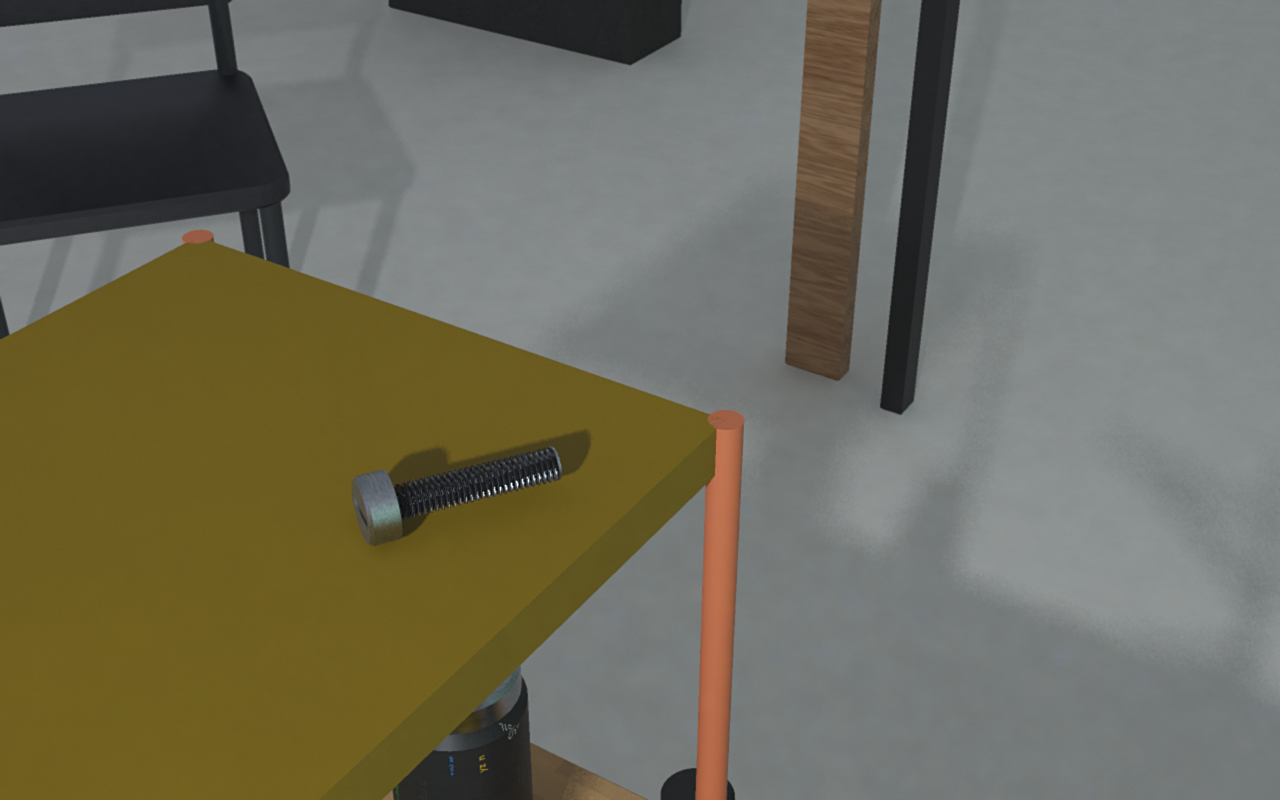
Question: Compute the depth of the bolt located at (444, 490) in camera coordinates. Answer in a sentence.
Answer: From the viewpoint of this photo, the bolt located at (444, 490) is 42 centimetres away.

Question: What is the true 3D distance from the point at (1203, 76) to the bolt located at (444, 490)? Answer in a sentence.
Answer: As the crow flies, the point at (1203, 76) to the bolt located at (444, 490) is 340 centimetres.

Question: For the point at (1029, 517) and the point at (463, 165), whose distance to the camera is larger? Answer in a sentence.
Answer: Looking at the point at (1029, 517) and the point at (463, 165), the one further back is the point at (463, 165).

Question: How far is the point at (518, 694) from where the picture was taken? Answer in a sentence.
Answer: The distance from the camera to the point at (518, 694) is 68 centimetres.

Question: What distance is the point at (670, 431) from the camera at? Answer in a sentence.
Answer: The point at (670, 431) appears at a camera distance of 46 centimetres.

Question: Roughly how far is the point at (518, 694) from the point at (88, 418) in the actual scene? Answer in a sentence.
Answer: Between the point at (518, 694) and the point at (88, 418), the distance is 27 centimetres.

